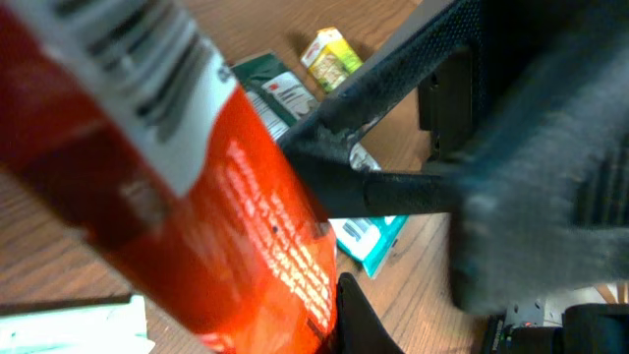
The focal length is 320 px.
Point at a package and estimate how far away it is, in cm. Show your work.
Location: (330, 59)
Endpoints: (311, 72), (346, 43)
Size in pixels = √((346 - 311)² + (72 - 43)²) = 45 px
Physical size ≈ 6.4 cm
Distance from the camera = focal length · physical size / size in pixels = 320 · 6.4 / 45 = 45.5 cm
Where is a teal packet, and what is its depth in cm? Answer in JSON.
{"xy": [285, 102], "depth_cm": 41.3}
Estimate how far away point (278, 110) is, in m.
0.40
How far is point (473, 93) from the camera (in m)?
0.09
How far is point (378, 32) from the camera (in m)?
0.62
